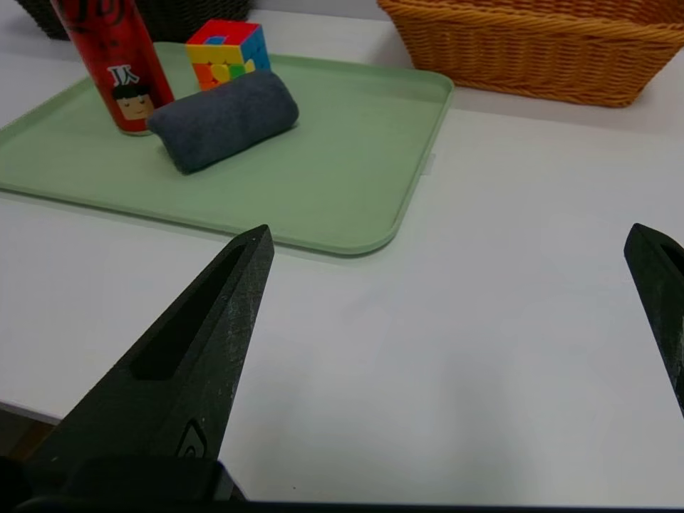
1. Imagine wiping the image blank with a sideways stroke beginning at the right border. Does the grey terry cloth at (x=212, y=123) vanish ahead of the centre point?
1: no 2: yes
1
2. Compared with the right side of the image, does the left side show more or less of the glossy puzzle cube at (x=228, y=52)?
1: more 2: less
1
